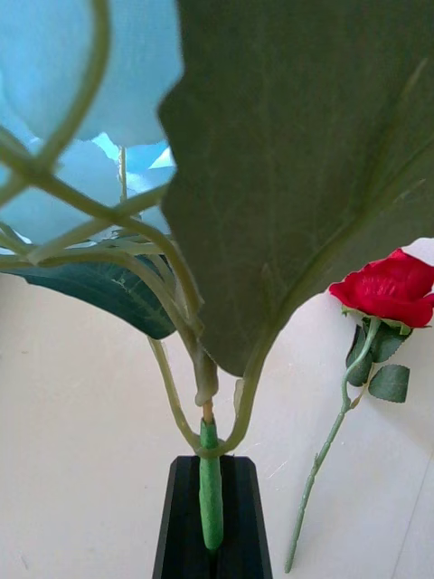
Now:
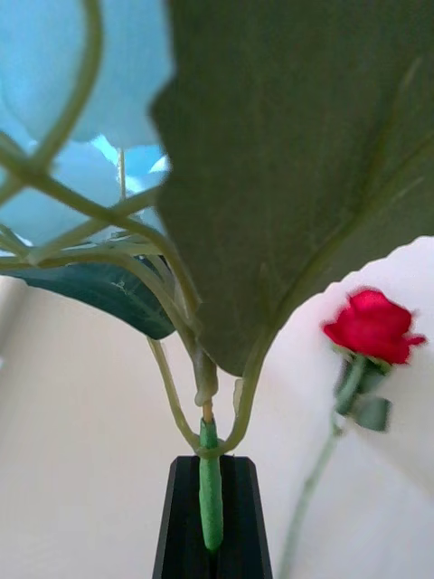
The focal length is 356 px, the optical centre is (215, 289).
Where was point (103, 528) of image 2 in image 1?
[96, 509]
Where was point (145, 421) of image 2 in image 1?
[135, 396]
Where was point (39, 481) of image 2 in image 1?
[25, 461]
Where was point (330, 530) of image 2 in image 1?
[342, 509]
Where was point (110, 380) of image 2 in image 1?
[96, 353]
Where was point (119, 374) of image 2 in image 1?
[105, 346]
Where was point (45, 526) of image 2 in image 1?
[35, 507]
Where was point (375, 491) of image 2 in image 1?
[392, 467]
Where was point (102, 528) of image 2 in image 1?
[95, 509]
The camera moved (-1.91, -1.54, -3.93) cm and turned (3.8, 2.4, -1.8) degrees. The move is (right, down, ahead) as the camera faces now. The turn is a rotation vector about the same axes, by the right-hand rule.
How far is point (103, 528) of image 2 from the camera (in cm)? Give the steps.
Match in image 1: (96, 509)
Lens distortion: small
With the camera's turn undone = (96, 509) rotated by (-3.8, -2.4, 1.8) degrees = (66, 543)
Disparity in x = 66 - 103 = -37 px
Pixels from centre = 66 - 215 = -149 px
Depth = (focal length · move right - pixels from centre · move ahead) / disparity = (356 · (-1.91) - (-149) · (-3.93)) / (-37) = (-679.96 - 585.57) / (-37) = -1265.53 / (-37) = 34.2 cm
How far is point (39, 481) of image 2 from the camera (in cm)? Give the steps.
Match in image 1: (25, 461)
Lens distortion: small
With the camera's turn undone = (25, 461) rotated by (-3.8, -2.4, 1.8) degrees = (-8, 489)
Disparity in x = -8 - 39 = -47 px
Pixels from centre = -8 - 215 = -223 px
Depth = (focal length · move right - pixels from centre · move ahead) / disparity = (356 · (-1.91) - (-223) · (-3.93)) / (-47) = (-679.96 - 876.39) / (-47) = -1556.35 / (-47) = 33.1 cm
